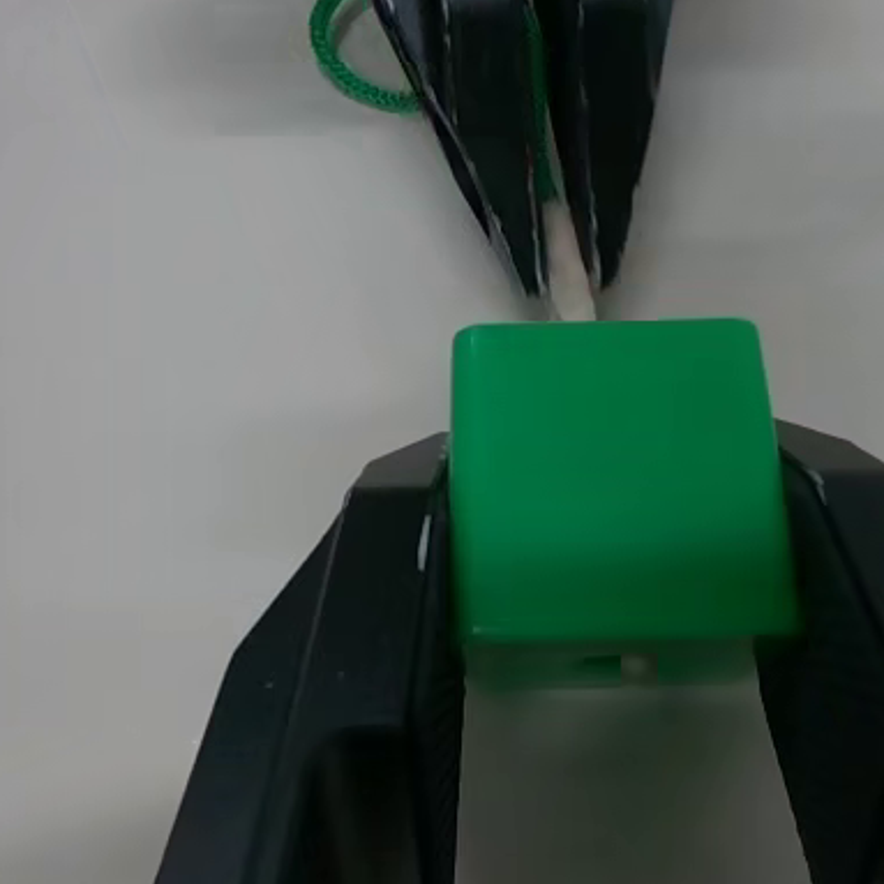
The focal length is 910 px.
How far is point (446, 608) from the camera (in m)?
0.070
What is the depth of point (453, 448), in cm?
7.7
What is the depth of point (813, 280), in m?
0.112
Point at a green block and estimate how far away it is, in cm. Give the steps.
Pixel: (615, 474)
Edge pixels: (616, 323), (628, 676)
Apparent span = sqrt((628 - 616)^2 + (676 - 323)^2) = 353 px
Real span: about 3.1 cm
Distance = focal length * real span / apparent span = 910 * 3.1 / 353 = 8.0 cm
